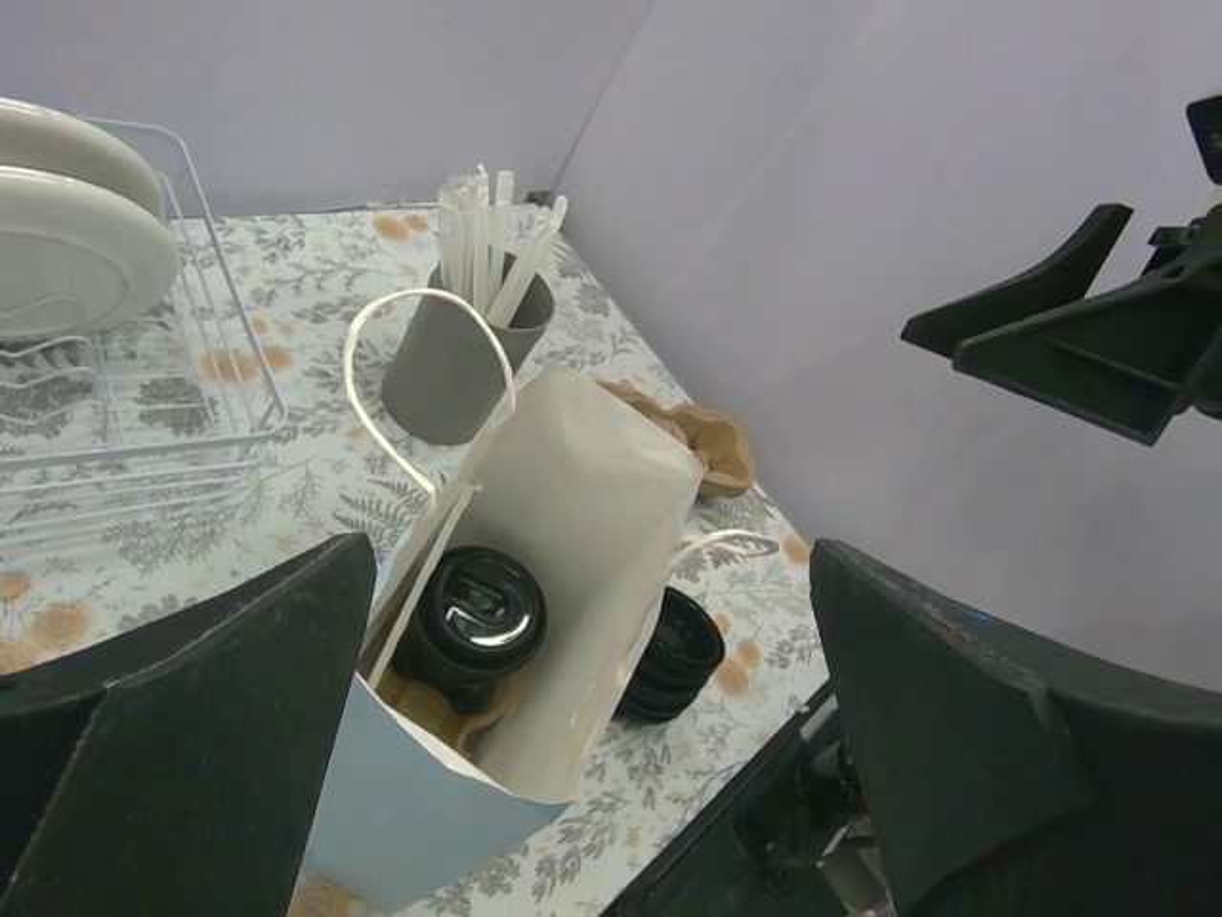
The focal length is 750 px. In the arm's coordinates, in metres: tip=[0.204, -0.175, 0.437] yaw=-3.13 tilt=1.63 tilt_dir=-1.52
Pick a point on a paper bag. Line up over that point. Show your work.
Paper bag: pixel (569, 486)
Going straight down, the gripper lands: below the image
Gap right in the image ~ 0.097 m
Gap up in the image ~ 0.222 m
Image right, in the arm's axes = (cos(yaw), sin(yaw)) = (cos(-3.13), sin(-3.13)) = (-1.000, -0.012)
Image up, in the arm's axes = (-sin(yaw), cos(yaw)) = (0.012, -1.000)
Move = gap right * image right + gap up * image up = 0.097 * (-1.000, -0.012) + 0.222 * (0.012, -1.000) = (-0.094, -0.223) m
Target = tip + move = (0.204, -0.175) + (-0.094, -0.223) = (0.110, -0.398) m
Distance to move = sqrt((-0.094)**2 + (-0.223)**2) = 0.242 m
Lined up before the move (within 0.02 m)? 0.242 >= 0.02, so no
